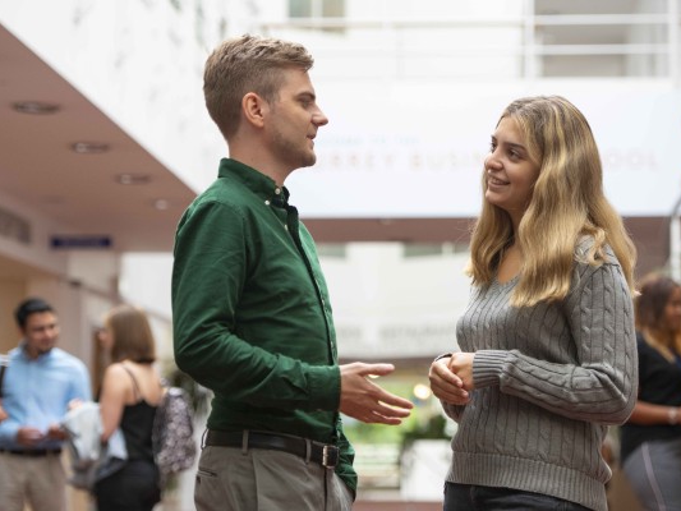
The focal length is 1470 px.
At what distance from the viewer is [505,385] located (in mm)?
3040

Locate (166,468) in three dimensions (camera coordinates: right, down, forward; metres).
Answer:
(-0.83, 1.02, 7.04)

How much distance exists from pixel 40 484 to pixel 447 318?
68.9 ft

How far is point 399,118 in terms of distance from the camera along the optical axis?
14360 millimetres

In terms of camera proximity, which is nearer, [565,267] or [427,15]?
[565,267]

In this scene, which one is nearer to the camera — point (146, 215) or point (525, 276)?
point (525, 276)

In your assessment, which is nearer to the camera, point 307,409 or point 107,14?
point 307,409

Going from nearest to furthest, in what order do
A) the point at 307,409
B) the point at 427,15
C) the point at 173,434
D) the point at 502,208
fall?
1. the point at 307,409
2. the point at 502,208
3. the point at 173,434
4. the point at 427,15

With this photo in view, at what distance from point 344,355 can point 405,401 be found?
25720 millimetres

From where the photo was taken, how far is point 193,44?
44.6 ft

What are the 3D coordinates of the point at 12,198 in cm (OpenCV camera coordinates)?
(-307, -53, 1379)

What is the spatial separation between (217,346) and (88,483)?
440 cm

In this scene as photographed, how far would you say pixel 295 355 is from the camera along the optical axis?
2.95m

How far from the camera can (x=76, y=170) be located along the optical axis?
12.4 meters

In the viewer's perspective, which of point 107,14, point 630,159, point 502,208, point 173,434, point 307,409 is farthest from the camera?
point 630,159

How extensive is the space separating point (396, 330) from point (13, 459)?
69.5 ft

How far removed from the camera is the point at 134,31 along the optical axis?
11.0 metres

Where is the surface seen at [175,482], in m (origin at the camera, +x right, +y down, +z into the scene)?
(-2.01, 2.76, 17.96)

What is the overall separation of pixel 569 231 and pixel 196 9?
36.9 ft

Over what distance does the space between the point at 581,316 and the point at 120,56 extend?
7.74 meters

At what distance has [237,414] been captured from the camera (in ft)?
9.68

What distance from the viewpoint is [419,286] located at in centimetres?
3026

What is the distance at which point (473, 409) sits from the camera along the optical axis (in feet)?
10.5
